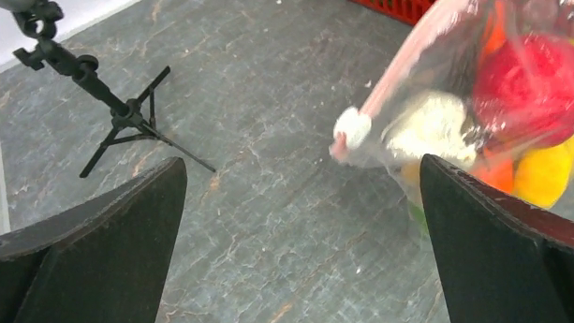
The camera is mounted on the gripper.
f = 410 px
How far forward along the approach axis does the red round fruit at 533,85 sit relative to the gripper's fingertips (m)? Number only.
0.069
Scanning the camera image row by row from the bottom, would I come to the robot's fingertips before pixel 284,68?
yes
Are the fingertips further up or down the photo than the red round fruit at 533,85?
down
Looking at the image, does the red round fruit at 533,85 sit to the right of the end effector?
yes
